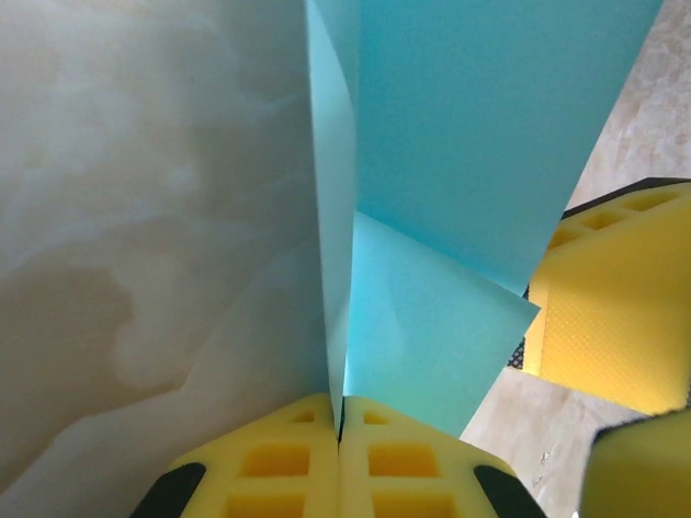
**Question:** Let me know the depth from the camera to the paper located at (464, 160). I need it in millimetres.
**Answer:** 91 mm

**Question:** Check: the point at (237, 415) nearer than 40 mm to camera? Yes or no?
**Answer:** no

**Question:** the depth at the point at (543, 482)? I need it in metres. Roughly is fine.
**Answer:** 0.20 m

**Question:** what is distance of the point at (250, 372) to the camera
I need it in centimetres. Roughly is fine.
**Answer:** 8 cm

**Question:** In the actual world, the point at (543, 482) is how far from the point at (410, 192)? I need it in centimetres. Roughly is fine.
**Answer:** 18 cm

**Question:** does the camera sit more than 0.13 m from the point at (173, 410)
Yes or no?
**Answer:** no

